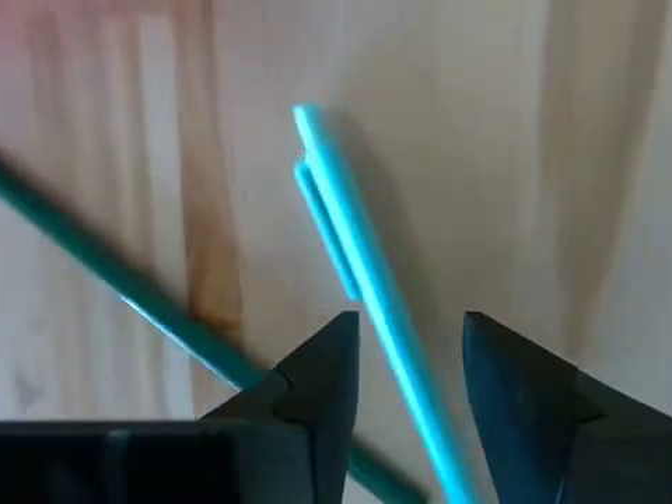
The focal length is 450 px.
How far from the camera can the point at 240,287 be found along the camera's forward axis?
12.6 cm

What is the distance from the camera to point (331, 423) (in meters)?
0.067

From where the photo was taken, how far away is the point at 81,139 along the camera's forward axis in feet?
0.414

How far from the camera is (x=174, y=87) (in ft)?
0.396

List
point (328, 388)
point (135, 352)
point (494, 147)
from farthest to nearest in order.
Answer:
point (135, 352), point (494, 147), point (328, 388)

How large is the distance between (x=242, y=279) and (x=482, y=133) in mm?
73

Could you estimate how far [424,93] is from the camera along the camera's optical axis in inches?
4.40

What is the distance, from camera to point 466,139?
11.2 centimetres

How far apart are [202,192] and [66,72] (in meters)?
0.047

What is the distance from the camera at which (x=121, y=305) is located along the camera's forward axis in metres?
0.131

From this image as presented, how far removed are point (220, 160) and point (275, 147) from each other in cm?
1.5

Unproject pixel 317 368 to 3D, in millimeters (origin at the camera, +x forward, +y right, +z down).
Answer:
(74, -3, 19)

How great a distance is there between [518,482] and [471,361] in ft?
0.083

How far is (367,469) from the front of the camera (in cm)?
12.6

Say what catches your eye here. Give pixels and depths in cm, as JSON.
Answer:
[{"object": "teal pen", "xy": [374, 303], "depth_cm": 11.8}]

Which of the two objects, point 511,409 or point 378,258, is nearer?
point 511,409

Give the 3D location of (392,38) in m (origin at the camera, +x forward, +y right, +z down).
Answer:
(0.111, 0.014, -0.053)

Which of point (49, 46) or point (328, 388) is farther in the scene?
point (49, 46)
